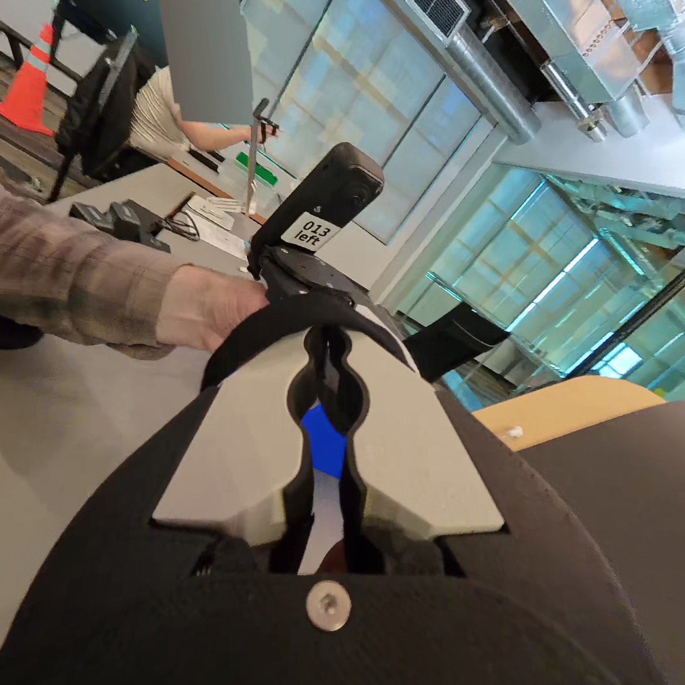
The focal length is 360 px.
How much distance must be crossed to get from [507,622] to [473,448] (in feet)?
0.114

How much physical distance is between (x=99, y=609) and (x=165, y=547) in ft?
0.036

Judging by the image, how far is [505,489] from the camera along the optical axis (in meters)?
0.071

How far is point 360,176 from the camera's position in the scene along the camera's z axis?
0.241 meters

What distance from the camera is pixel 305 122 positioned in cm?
456.3

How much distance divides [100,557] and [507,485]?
73 mm

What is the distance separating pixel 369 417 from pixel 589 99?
428.4cm

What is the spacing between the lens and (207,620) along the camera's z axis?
0.046 m

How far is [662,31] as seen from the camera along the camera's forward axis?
94.81 inches

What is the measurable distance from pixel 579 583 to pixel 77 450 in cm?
36.6

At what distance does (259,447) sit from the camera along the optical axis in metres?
0.076

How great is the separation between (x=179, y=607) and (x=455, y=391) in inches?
175.34

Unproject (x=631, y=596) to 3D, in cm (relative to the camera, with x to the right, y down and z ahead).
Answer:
(18.3, 16.2, 23.5)

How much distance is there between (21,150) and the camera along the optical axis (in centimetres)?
237.8

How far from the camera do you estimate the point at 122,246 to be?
0.315 metres

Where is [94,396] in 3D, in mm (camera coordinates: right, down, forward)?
(-252, 56, 355)

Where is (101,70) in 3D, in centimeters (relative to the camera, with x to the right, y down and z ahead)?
(-100.5, -111.7, 150.3)

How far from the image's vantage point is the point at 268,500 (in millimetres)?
66
